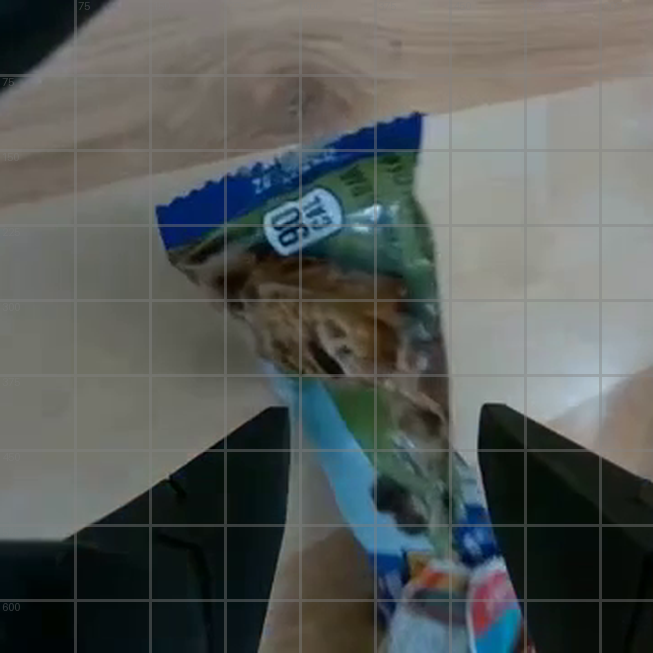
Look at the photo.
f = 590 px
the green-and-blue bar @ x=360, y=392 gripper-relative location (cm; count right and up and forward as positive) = (-0.6, 0.9, -0.1)
